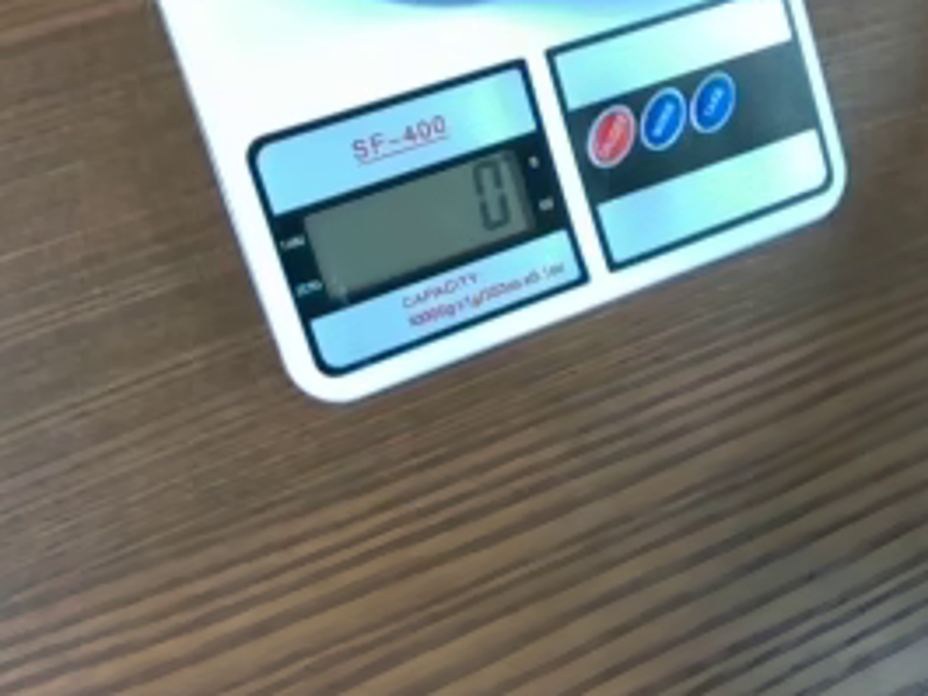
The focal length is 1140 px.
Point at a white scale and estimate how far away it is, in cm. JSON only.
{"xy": [495, 155], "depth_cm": 26.3}
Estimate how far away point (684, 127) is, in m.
0.280
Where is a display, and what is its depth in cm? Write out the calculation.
Location: (425, 222)
Opposite edges: (318, 260), (523, 190)
Span in pixels = √((523 - 318)² + (260 - 190)²) = 217 px
Actual span ≈ 5.0 cm
Depth = focal length × actual span / span in pixels = 1140 × 5.0 / 217 = 26.3 cm
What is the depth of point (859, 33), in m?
0.318
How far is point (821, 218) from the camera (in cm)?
31.0
